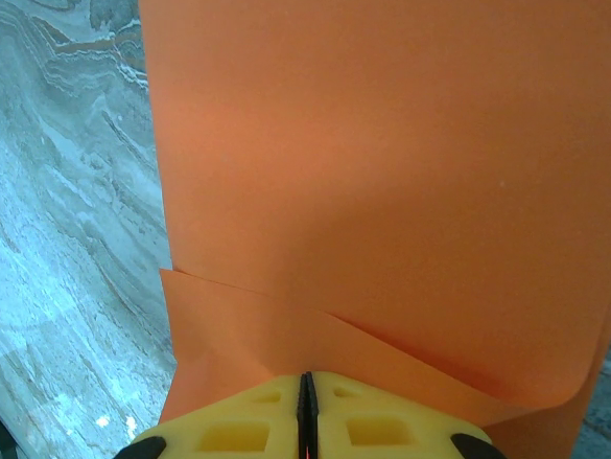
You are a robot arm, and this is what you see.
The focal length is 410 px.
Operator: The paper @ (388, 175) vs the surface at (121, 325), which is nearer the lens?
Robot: paper @ (388, 175)
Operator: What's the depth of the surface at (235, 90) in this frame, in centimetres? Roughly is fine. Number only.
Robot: 8
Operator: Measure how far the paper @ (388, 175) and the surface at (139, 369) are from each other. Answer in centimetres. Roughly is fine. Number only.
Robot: 12
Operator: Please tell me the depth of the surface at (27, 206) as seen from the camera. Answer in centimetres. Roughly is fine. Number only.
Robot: 17
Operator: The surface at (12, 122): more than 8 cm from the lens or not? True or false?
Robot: true
